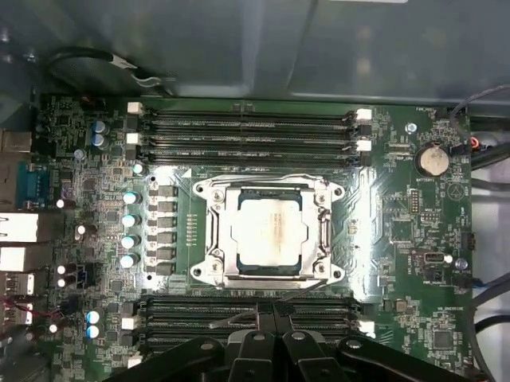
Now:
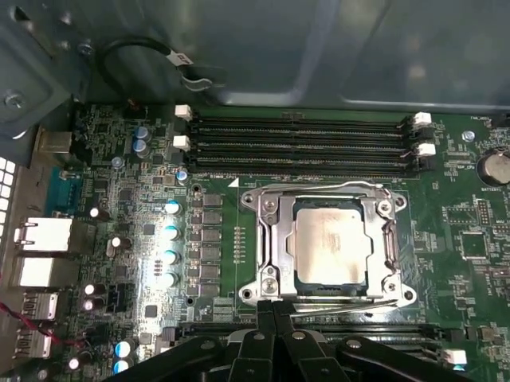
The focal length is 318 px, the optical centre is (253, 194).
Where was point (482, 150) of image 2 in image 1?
[422, 141]
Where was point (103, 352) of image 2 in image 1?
[78, 317]
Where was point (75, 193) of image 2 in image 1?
[43, 184]
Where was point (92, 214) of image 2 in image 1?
[59, 205]
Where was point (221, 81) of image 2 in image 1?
[172, 76]
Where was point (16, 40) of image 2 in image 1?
out of view
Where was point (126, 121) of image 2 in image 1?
[85, 113]
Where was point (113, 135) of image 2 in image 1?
[74, 127]
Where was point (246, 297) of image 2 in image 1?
[197, 274]
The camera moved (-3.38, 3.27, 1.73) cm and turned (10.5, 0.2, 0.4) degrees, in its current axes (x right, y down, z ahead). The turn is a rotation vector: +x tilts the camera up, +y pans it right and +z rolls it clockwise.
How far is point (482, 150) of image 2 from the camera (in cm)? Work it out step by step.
In image 1: (422, 141)
Lens distortion: small
Without the rotation = (422, 141) rotated by (-10.5, -0.2, -0.4) degrees = (418, 199)
Disparity in x = 418 - 482 = -64 px
Pixels from centre = 418 - 253 = 165 px
Depth = (focal length * move right - pixels from centre * move ahead) / disparity = (318 * (-3.38) - 165 * 1.73) / (-64) = (-1074.84 - 285.45) / (-64) = -1360.29 / (-64) = 21.3 cm
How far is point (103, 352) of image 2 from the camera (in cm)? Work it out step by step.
In image 1: (78, 317)
Lens distortion: small
Without the rotation = (78, 317) rotated by (-10.5, -0.2, -0.4) degrees = (61, 392)
Disparity in x = 61 - 103 = -42 px
Pixels from centre = 61 - 253 = -192 px
Depth = (focal length * move right - pixels from centre * move ahead) / disparity = (318 * (-3.38) - (-192) * 1.73) / (-42) = (-1074.84 - (-332.16)) / (-42) = -742.68 / (-42) = 17.7 cm
